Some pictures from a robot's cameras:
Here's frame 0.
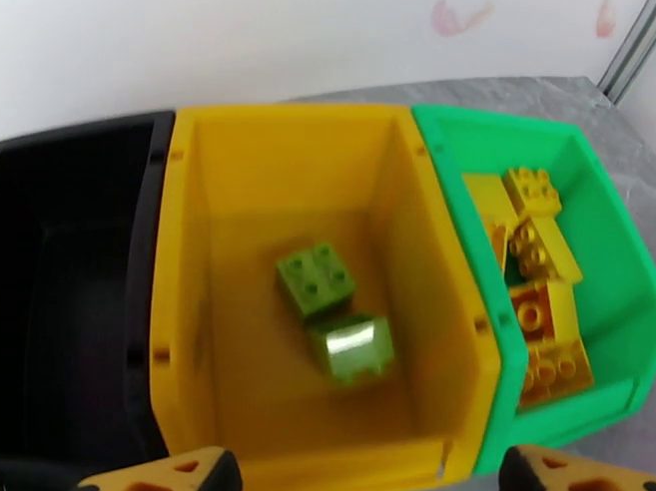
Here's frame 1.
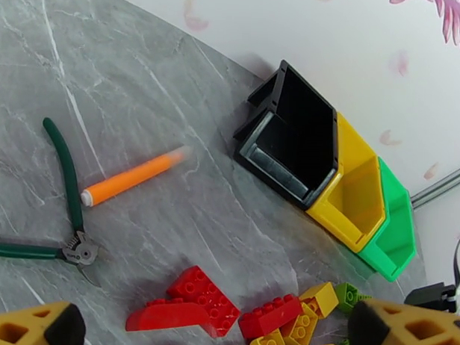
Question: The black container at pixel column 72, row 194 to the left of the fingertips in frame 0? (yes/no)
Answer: yes

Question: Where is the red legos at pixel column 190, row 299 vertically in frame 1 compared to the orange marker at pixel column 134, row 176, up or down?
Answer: down

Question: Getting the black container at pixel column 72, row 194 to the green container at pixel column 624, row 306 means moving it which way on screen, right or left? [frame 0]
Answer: right

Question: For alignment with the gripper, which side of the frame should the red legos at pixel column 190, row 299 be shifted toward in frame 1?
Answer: right

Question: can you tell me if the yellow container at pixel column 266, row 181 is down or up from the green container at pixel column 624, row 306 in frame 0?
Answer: up

